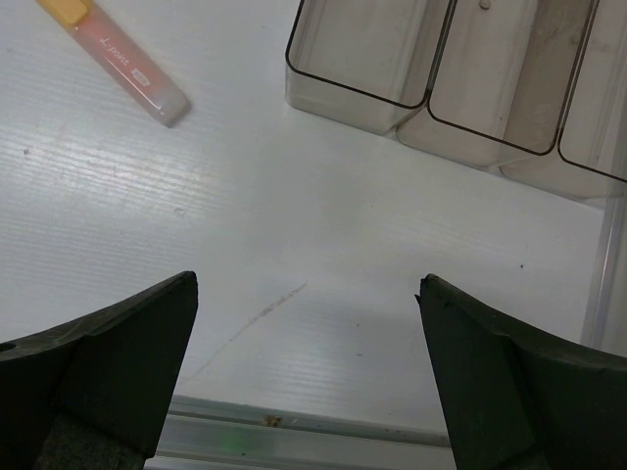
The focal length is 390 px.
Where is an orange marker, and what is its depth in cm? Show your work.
Position in the image: (83, 20)
Edge pixels: (102, 65), (129, 38)
Size in pixels = sqrt((129 - 102)^2 + (65 - 38)^2) = 38 px
Actual size: about 2.3 cm
Distance from the camera = focal length * actual size / size in pixels = 390 * 2.3 / 38 = 23.6 cm
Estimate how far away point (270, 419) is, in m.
0.255
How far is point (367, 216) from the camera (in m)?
0.259
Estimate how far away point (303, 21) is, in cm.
25.1
